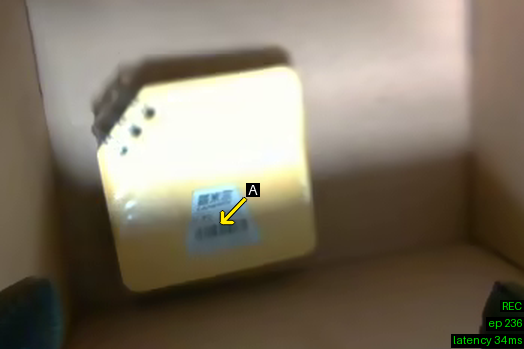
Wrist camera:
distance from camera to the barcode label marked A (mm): 196
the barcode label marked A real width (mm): 24
